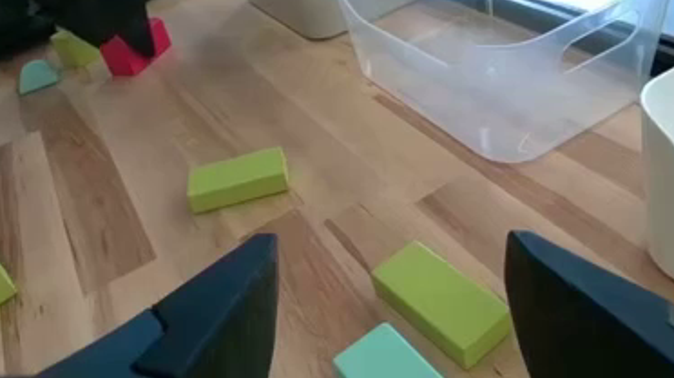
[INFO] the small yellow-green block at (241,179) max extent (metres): 0.061
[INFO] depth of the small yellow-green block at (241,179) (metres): 0.357
